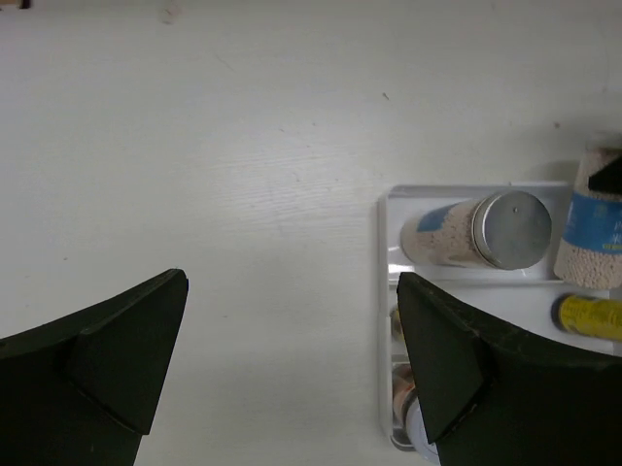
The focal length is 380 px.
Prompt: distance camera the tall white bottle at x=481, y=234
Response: around 26.7 cm

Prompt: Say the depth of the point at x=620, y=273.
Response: around 36.6 cm

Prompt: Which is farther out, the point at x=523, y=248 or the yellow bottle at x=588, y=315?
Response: the yellow bottle at x=588, y=315

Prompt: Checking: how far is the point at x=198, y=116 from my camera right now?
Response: around 42.4 cm

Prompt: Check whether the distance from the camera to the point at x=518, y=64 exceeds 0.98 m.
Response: no

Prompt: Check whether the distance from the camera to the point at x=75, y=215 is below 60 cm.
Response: yes

